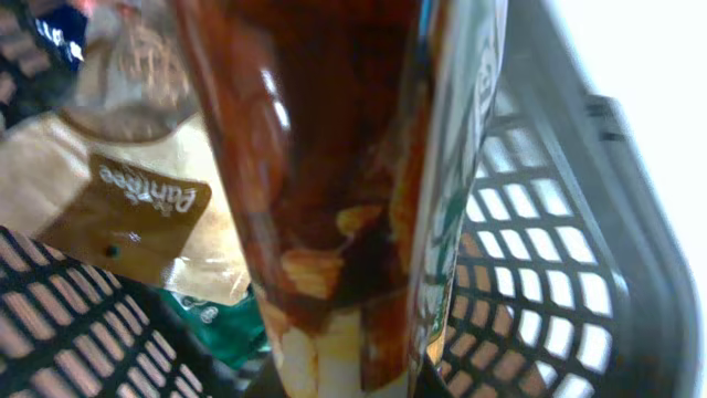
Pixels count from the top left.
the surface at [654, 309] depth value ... 21.1 centimeters
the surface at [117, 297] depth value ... 25.1 centimeters
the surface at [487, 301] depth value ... 31.1 centimeters
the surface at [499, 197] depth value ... 26.1 centimeters
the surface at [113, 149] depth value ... 22.0 centimeters
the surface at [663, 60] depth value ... 23.7 centimeters
